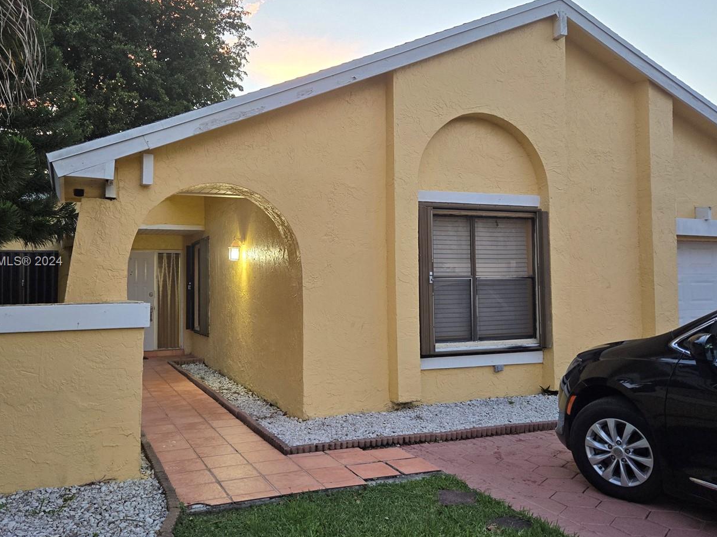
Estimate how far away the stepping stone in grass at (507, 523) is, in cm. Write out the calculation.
Edge pixels: (488, 522), (531, 524)
True size ~ 28.8 cm
Apparent size = sqrt((531 - 488)**2 + (524 - 522)**2) = 43 px
Focal length ~ 580 px
Depth = focal length * true size / apparent size = 580 * 28.8 / 43 = 388.5 cm
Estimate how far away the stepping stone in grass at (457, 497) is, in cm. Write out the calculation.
Edge pixels: (438, 497), (476, 497)
True size ~ 28.8 cm
Apparent size = 476 - 438 = 38 px
Depth = focal length * true size / apparent size = 580 * 28.8 / 38 = 439.6 cm
